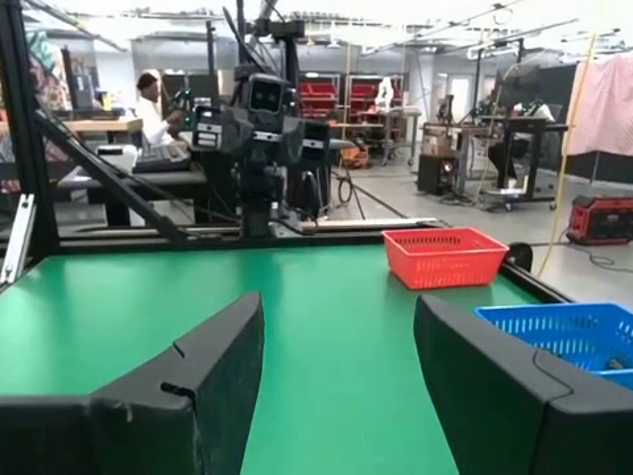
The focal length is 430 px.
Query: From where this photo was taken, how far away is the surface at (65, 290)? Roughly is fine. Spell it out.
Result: Sixty-three centimetres
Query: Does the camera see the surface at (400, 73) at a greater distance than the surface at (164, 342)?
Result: Yes
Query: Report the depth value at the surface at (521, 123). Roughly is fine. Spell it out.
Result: Three hundred seventy-eight centimetres
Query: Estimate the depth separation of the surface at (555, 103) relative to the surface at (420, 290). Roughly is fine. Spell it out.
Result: Three hundred fifty-nine centimetres
